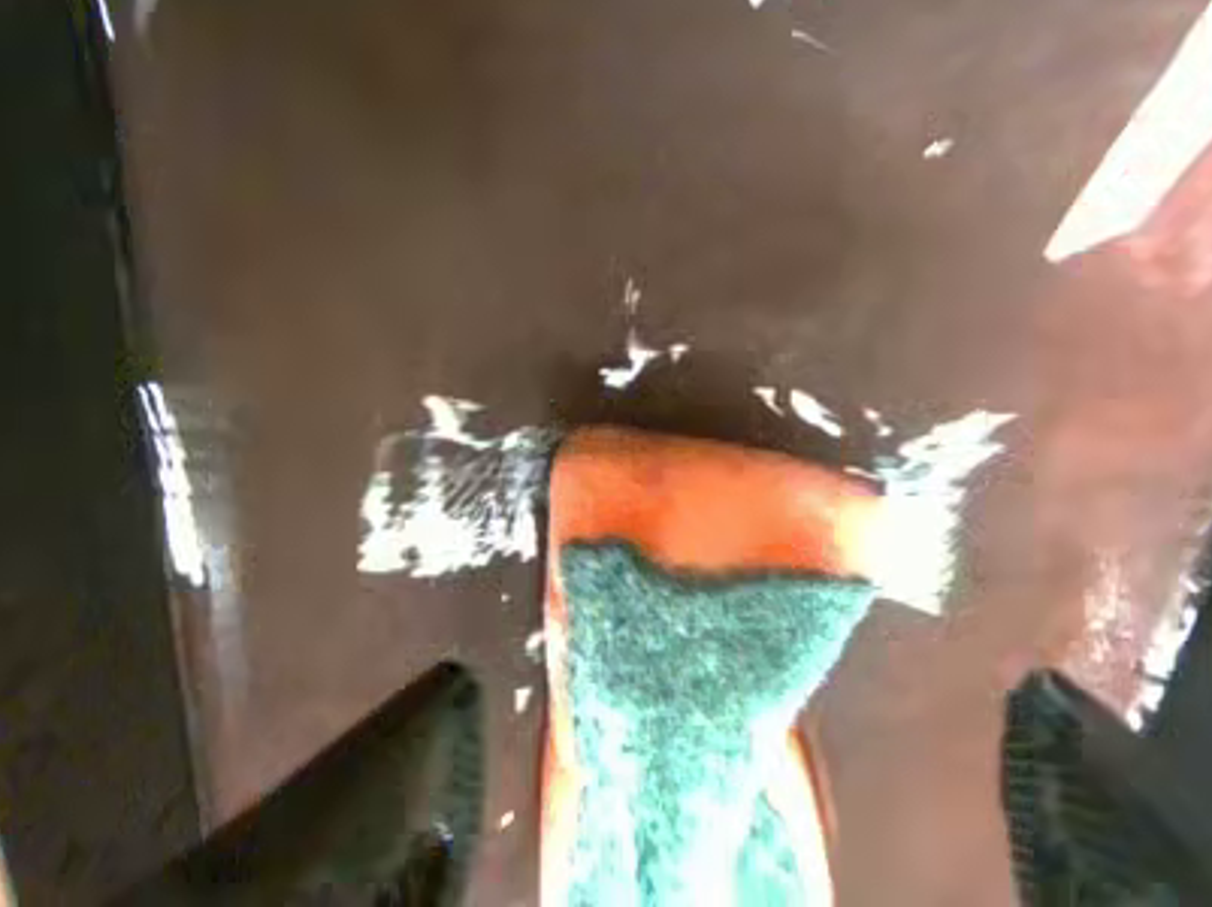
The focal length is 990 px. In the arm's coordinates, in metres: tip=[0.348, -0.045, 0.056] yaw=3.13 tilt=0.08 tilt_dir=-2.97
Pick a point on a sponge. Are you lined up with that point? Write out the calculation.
Sponge: pixel (699, 636)
Spot straight below the gripper: (714, 470)
Gap right in the image ≈ -0.003 m
Gap up in the image ≈ -0.016 m
Image right, in the arm's axes = (cos(yaw), sin(yaw)) = (cos(3.13), sin(3.13)) = (-1.000, 0.012)
Image up, in the arm's axes = (-sin(yaw), cos(yaw)) = (-0.012, -1.000)
Move = gap right * image right + gap up * image up = -0.003 * (-1.000, 0.012) + (-0.016) * (-0.012, -1.000) = (0.003, 0.016) m
Target = tip + move = (0.348, -0.045) + (0.003, 0.016) = (0.351, -0.029) m
Distance to move = sqrt(0.003^2 + 0.016^2) = 0.016 m
Lined up (within 0.02 m)? 0.016 < 0.02, so yes
